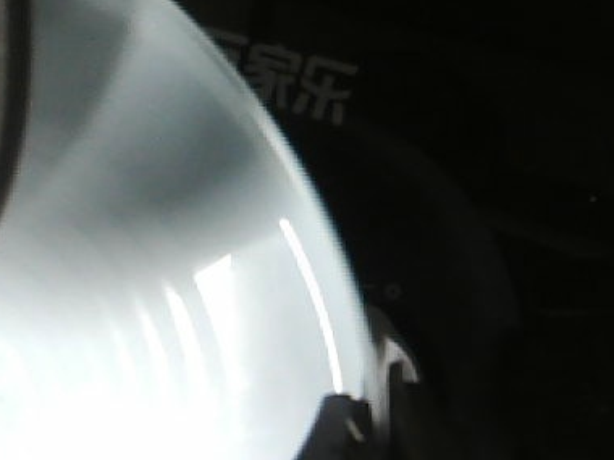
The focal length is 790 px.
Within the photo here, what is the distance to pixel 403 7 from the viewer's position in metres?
0.185

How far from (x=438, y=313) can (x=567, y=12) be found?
0.238 ft

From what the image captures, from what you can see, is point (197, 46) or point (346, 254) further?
point (346, 254)

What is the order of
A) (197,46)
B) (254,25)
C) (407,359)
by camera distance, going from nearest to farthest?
(197,46), (407,359), (254,25)

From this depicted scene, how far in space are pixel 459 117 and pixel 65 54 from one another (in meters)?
0.086

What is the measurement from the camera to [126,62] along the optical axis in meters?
0.132

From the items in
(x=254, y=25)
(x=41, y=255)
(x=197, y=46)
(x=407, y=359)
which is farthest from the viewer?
(x=254, y=25)

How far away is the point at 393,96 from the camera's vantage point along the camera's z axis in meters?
0.184

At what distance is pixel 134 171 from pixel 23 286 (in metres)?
0.031

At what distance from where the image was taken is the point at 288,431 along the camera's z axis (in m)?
0.137

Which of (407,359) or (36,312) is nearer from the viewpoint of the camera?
(36,312)

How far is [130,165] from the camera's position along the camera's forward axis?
0.139 m

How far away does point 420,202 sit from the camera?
0.180 meters

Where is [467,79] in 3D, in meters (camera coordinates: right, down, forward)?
(0.036, -0.034, 0.178)

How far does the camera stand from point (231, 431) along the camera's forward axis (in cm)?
14.2

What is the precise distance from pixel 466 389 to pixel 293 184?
0.241 feet

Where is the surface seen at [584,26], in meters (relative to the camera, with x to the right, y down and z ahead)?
(0.060, -0.044, 0.171)

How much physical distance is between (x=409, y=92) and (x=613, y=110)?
0.045m

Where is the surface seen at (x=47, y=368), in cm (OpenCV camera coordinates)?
(-4.7, 2.5, 15.0)

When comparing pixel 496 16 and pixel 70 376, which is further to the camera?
pixel 496 16

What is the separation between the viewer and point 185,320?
0.143m

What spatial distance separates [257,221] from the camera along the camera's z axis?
13.3 cm
